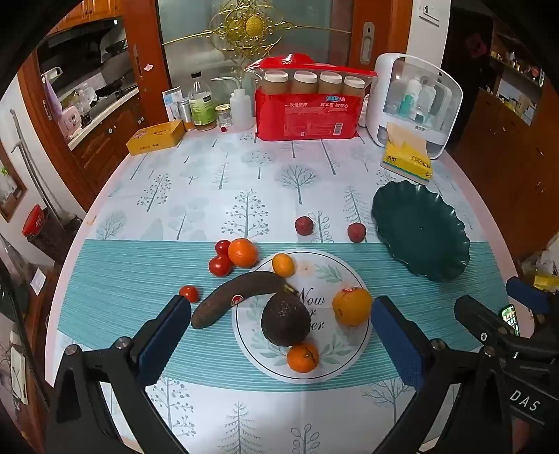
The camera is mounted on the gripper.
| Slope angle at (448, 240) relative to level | 8 deg |
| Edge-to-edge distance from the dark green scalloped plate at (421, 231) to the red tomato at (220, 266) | 23.8 centimeters |
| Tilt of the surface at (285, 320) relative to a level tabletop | 5 deg |
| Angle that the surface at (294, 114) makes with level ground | 83 deg |
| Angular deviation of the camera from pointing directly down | 37 deg |
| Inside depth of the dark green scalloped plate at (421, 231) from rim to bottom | 1.8 centimeters |
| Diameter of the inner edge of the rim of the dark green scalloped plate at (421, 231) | 21.8 centimeters |
